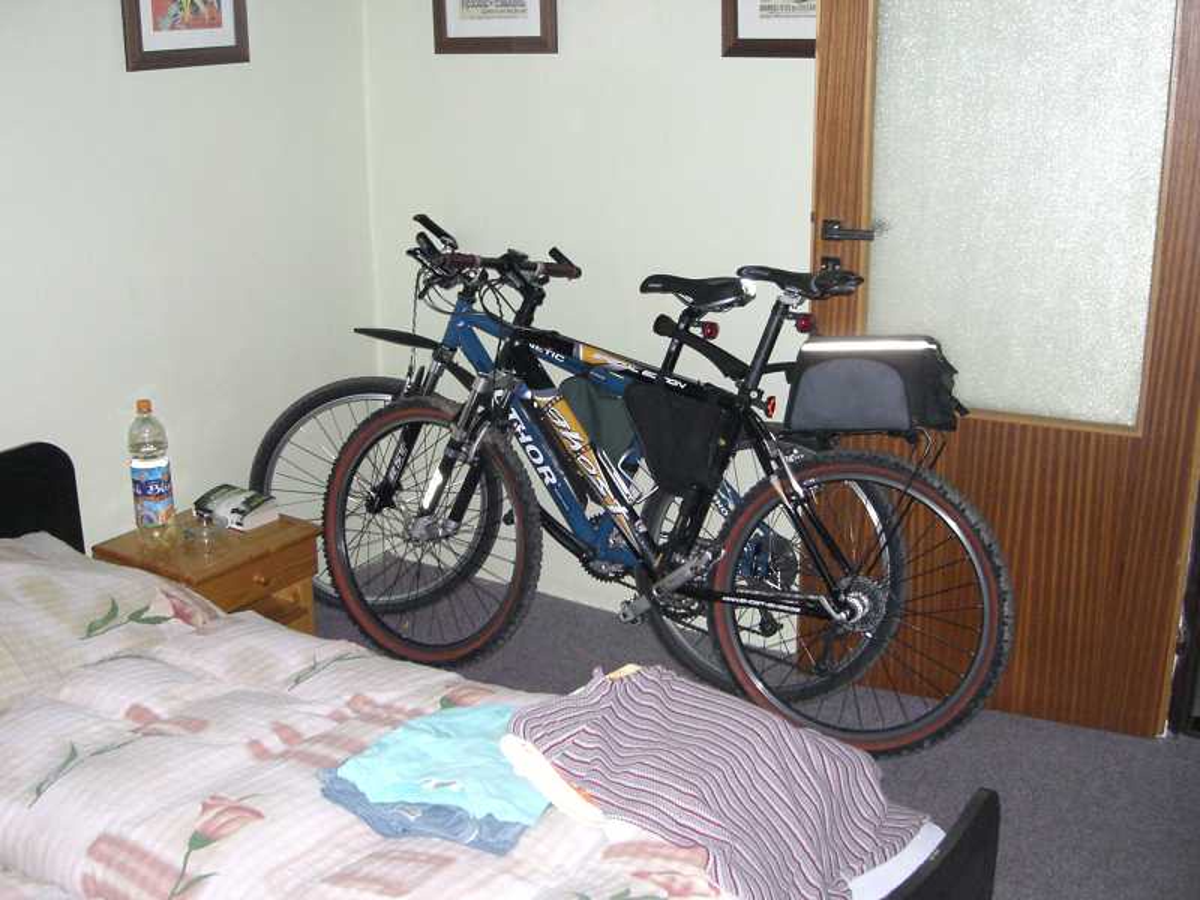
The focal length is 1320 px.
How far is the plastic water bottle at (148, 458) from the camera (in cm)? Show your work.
Opposite edges: (142, 397), (157, 536)
Actual span ≈ 30.7 cm
Span in the image = √((157 - 142)² + (536 - 397)²) = 140 px
Depth = focal length × actual span / span in the image = 1320 × 30.7 / 140 = 289.5 cm
